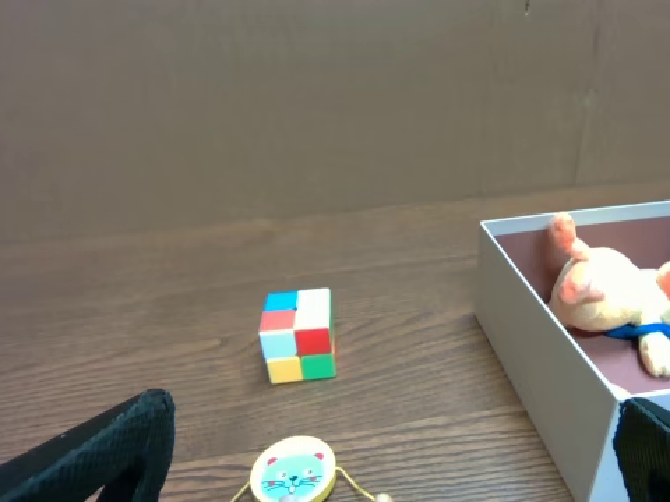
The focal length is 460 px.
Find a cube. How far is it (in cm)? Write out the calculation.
Pixel: (295, 320)
Edges: (293, 292), (299, 379)
Span in pixels = √((299 - 293)² + (379 - 292)²) = 87 px
Physical span ≈ 6.6 cm
Depth = focal length · physical span / span in pixels = 460 · 6.6 / 87 = 34.9 cm
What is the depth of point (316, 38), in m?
0.509
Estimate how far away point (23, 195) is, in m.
0.536
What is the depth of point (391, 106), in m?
0.560
